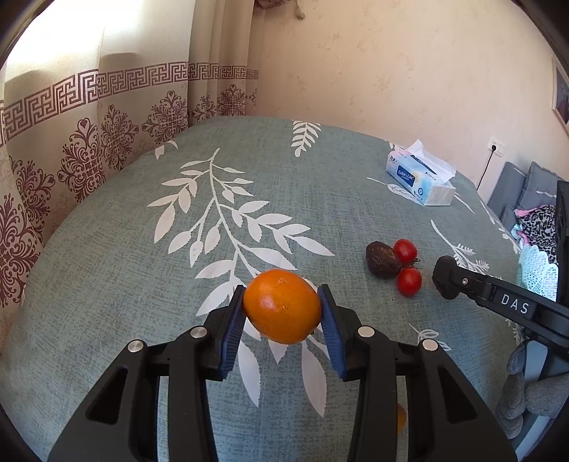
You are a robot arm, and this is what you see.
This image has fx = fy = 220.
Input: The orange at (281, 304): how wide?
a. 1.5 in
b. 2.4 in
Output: a
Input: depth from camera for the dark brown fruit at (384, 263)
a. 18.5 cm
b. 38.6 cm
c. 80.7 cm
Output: a
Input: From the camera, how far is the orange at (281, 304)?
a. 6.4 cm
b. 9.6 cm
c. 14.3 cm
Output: b
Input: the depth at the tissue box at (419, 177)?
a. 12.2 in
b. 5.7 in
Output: a
